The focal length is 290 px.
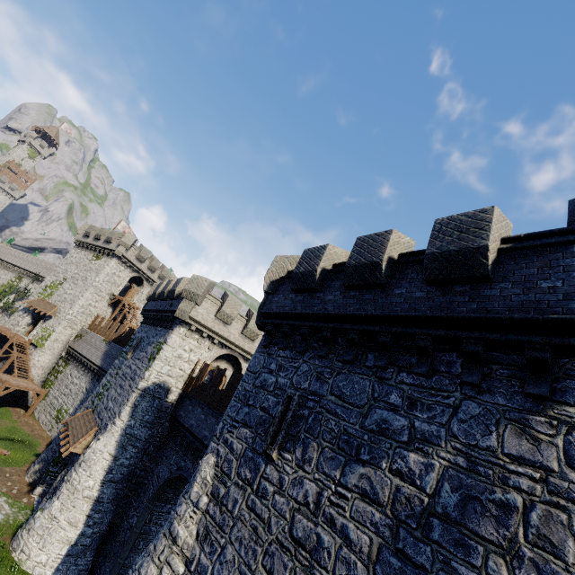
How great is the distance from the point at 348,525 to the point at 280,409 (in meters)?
3.38

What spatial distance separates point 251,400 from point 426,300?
6572mm

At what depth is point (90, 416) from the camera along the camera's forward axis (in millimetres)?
20609

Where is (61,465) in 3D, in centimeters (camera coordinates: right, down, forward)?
(-1594, 1258, 2028)

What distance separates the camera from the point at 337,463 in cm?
662

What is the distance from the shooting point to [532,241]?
6008 mm

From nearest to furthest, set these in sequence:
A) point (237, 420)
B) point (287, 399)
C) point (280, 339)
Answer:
1. point (287, 399)
2. point (237, 420)
3. point (280, 339)

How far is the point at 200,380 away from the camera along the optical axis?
18.3 m

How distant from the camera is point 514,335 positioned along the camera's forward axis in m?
5.30

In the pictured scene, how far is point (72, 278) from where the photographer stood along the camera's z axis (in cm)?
3909

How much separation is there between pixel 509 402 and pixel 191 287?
18.3 metres

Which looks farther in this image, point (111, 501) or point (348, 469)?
point (111, 501)

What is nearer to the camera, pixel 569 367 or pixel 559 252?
pixel 569 367

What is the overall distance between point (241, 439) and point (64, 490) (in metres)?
13.8

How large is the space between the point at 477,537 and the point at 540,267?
4.85m

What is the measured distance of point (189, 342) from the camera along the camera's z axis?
2003 cm

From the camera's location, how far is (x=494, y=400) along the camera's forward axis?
5297 millimetres

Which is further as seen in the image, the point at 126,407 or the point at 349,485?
the point at 126,407

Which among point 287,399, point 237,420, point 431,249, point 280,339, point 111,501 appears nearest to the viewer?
point 431,249

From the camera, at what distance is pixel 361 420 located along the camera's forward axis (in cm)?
682

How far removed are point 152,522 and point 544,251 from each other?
69.4 feet

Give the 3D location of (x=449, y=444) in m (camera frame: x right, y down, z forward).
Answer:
(3.03, 2.93, 5.38)

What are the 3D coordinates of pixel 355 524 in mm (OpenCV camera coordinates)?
(1338, 4670, 5672)
